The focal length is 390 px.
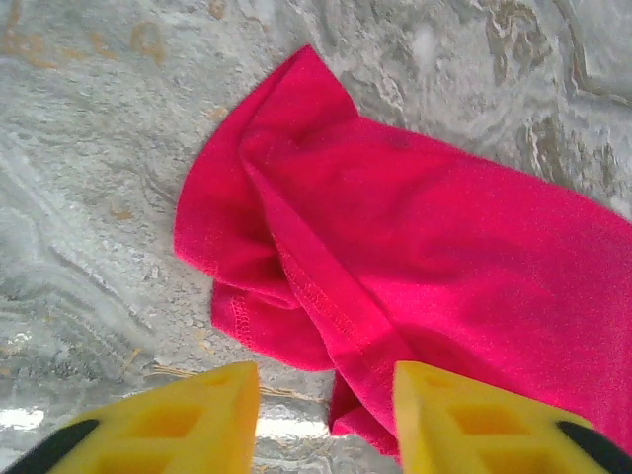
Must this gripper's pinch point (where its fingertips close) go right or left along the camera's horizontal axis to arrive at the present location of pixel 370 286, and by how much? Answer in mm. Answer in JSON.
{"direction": "right", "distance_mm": 23}

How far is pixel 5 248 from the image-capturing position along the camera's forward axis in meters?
0.158

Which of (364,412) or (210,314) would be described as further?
(364,412)

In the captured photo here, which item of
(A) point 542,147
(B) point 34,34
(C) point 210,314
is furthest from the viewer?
(A) point 542,147

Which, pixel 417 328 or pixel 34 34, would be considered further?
pixel 417 328

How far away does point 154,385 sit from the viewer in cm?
19.1

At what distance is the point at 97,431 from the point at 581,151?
0.319m

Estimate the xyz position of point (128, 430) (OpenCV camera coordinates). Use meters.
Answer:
(-0.031, 0.031, 0.062)

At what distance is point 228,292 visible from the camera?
0.192 metres

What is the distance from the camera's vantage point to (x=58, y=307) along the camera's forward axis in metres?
0.169

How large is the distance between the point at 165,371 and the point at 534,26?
0.958 feet

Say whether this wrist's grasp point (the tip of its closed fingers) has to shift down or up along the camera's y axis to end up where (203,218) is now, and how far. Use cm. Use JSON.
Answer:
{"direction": "up", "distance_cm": 4.4}

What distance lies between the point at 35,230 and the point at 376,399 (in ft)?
0.564

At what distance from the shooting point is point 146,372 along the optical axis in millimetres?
188

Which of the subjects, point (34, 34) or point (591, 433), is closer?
point (591, 433)

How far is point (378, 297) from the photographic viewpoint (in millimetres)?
190

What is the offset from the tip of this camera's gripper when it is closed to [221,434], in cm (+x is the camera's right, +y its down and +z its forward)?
(-1.8, -0.2, -2.9)

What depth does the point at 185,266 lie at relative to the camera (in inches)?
7.32

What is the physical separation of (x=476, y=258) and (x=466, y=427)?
0.497ft

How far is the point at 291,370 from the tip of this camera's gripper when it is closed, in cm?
13.2

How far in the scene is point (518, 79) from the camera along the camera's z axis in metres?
0.240

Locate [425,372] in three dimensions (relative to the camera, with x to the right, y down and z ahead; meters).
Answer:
(0.022, 0.029, 0.082)

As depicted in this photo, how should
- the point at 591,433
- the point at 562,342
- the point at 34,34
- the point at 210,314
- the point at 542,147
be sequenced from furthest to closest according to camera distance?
1. the point at 542,147
2. the point at 562,342
3. the point at 210,314
4. the point at 34,34
5. the point at 591,433

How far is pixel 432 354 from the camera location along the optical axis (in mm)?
198

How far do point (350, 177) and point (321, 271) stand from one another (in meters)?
0.050

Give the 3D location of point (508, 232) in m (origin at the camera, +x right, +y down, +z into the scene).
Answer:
(0.107, -0.003, 0.220)

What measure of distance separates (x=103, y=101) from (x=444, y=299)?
7.14 inches
